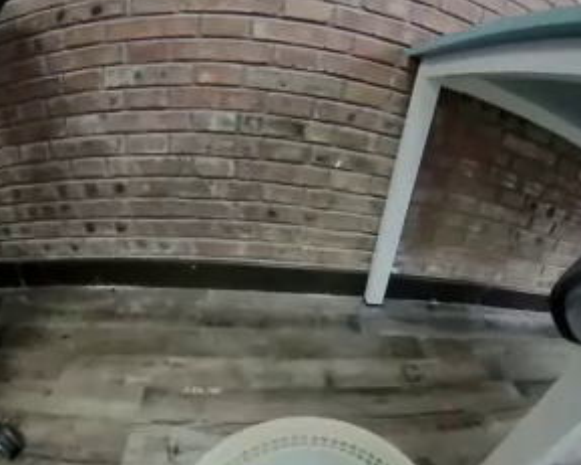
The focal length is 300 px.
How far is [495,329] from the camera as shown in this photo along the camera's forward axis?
85.7 cm

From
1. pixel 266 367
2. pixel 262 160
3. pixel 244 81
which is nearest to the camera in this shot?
pixel 266 367

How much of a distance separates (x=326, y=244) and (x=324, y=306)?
0.626 feet

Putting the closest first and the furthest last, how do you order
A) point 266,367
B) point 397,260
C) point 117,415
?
1. point 117,415
2. point 266,367
3. point 397,260

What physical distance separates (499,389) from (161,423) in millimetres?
834

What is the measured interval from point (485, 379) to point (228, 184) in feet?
2.90

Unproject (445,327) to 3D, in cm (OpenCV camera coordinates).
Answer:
(49.2, 28.7, 85.5)

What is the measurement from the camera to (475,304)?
0.99 m

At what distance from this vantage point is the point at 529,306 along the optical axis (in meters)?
0.99

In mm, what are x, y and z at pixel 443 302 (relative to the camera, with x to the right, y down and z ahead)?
(548, 236, 986)

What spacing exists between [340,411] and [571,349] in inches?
38.23

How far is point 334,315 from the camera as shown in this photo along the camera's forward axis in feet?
2.89

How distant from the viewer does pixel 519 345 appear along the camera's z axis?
78.0 centimetres

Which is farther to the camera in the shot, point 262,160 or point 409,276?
point 409,276

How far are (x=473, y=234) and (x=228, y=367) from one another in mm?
849

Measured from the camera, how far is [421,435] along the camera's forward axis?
49.2 cm

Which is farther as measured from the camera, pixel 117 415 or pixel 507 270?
pixel 507 270

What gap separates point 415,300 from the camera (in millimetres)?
982

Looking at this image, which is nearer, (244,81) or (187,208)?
(244,81)

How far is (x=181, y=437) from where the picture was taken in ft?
1.64

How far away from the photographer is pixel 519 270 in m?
0.95

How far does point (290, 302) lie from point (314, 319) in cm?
10.3

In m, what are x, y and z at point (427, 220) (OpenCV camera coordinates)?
(0.412, -0.053, 0.891)
